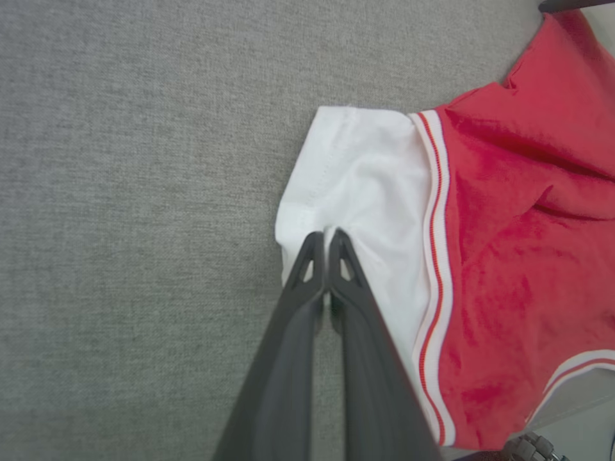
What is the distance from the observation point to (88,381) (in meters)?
0.114

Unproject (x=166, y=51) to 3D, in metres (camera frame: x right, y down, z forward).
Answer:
(-0.060, -0.077, 0.131)

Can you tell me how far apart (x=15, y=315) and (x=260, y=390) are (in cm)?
10.5

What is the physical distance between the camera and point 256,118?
140 mm

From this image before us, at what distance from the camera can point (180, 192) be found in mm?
127

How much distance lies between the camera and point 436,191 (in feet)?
0.514

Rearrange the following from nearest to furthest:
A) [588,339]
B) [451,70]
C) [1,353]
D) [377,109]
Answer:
[1,353]
[377,109]
[451,70]
[588,339]

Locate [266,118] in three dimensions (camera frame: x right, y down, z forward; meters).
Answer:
(-0.019, -0.052, 0.142)

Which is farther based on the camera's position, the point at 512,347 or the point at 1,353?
the point at 512,347

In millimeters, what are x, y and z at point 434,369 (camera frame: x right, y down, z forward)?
(64, 70, 156)

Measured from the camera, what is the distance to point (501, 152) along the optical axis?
18.3 centimetres

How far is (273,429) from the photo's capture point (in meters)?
0.054

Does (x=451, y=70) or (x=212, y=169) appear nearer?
(x=212, y=169)

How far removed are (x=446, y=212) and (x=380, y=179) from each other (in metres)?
0.040

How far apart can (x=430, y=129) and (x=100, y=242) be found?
15.7 cm

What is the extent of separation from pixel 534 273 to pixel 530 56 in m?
0.158

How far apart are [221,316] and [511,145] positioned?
18.8 cm

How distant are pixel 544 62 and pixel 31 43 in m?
0.311

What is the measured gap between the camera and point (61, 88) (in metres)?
0.116

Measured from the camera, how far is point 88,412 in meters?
0.114

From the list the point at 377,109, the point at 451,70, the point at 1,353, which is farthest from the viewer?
the point at 451,70

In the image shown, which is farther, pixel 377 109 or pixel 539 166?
pixel 539 166

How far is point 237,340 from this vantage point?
0.434 feet
